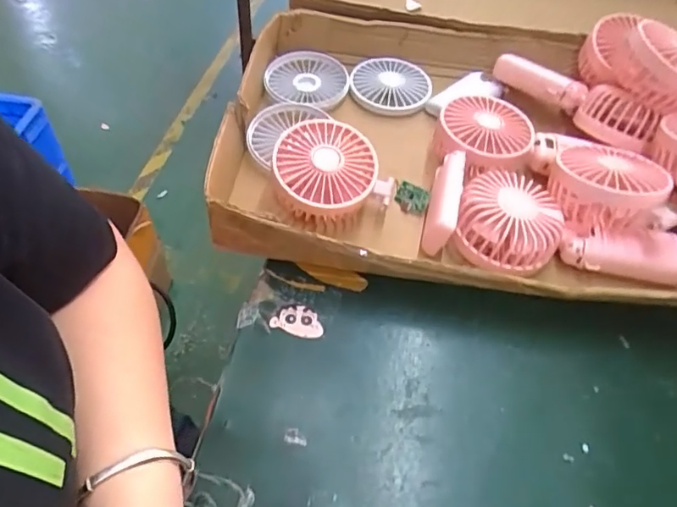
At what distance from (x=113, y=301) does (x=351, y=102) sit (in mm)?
321

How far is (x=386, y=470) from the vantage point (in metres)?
0.338

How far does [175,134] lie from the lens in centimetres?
153.4

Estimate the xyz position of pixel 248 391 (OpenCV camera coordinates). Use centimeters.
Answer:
(-6.2, 9.5, 36.2)

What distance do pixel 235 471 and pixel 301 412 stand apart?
54 mm

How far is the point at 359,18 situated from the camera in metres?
0.563

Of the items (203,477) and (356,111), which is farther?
(356,111)

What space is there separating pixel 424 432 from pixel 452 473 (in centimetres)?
3.0

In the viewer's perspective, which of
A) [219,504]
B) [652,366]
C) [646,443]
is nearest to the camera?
[219,504]

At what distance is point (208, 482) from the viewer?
328 mm

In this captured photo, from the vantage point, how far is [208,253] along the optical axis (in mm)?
1316

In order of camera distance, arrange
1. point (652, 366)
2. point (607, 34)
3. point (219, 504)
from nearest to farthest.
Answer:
point (219, 504) < point (652, 366) < point (607, 34)

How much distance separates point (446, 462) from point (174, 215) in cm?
116.2

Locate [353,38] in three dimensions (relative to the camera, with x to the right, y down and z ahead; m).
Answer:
(0.017, -0.238, 0.574)

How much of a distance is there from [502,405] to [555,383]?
0.148 ft

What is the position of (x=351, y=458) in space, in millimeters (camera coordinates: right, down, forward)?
(8, 132, 341)

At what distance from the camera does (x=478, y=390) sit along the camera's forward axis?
0.373 metres

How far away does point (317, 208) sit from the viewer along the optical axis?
0.418 metres

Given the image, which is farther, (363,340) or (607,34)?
(607,34)

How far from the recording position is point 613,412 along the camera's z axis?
1.199 feet

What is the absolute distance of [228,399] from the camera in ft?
1.170

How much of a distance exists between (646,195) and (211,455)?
0.361 metres

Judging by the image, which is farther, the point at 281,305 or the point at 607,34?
the point at 607,34
